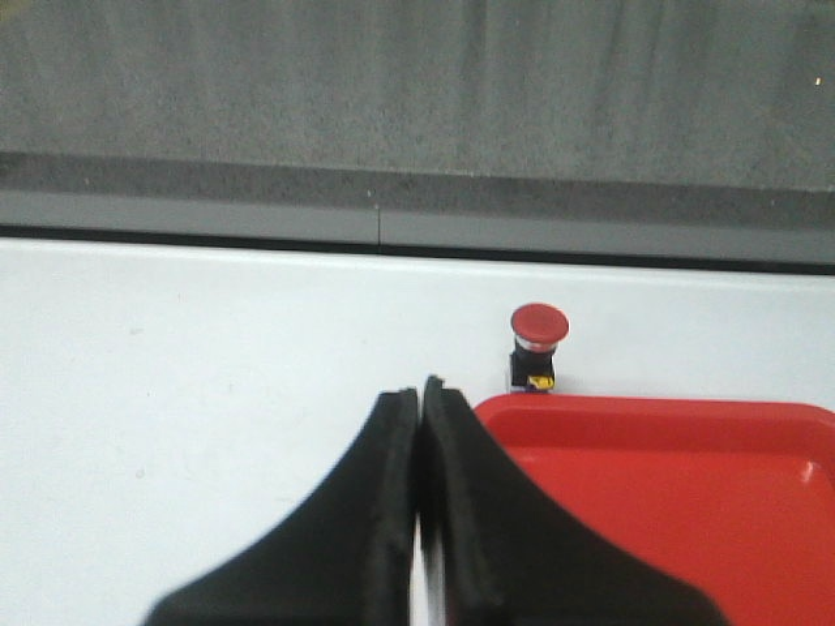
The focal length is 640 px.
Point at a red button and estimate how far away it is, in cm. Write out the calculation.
Position in the image: (538, 322)
Opposite edges: (512, 323), (568, 323)
Apparent size = 568 - 512 = 56 px
Physical size ≈ 3.7 cm
Depth = focal length × physical size / apparent size = 640 × 3.7 / 56 = 42.3 cm
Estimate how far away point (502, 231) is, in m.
0.591
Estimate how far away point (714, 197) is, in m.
0.539
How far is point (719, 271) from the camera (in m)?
0.601
